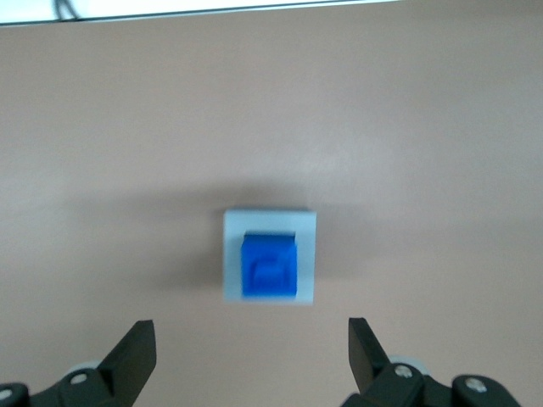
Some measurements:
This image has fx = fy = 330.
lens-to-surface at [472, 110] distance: 0.404 m
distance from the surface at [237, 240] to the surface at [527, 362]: 0.417 m
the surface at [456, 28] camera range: 0.397 m
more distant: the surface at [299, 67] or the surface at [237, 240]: the surface at [299, 67]
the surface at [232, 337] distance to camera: 0.418 m
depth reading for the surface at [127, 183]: 0.404 m
